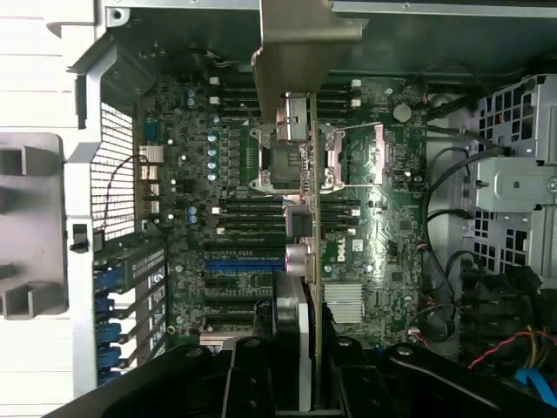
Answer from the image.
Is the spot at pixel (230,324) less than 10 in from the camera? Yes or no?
no
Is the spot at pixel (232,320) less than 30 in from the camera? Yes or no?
yes
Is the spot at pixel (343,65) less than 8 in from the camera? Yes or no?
no
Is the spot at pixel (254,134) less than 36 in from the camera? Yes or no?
yes
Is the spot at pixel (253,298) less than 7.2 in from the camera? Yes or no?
no
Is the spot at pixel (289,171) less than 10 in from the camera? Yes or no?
no
